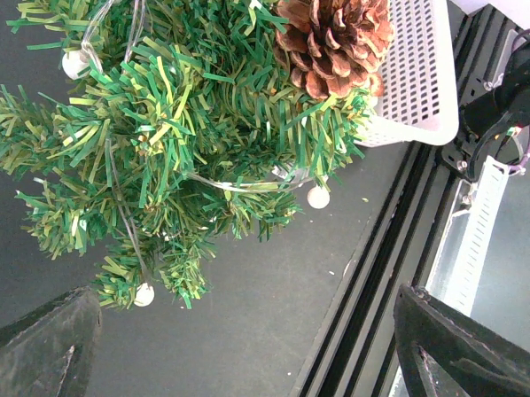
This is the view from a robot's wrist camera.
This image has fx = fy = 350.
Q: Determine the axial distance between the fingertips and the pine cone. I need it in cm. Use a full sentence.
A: The pine cone lies ahead of the gripper tips, along the gripper axis, by 5.0 cm.
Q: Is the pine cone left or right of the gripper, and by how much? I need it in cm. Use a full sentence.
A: The sideways correction needed to align the end effector with the pine cone is 2.7 cm right.
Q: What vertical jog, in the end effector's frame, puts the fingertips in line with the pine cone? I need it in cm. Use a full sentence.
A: In end-effector coordinates, the vertical delta from the gripper's pointing axis to the pine cone is 6.5 cm up.
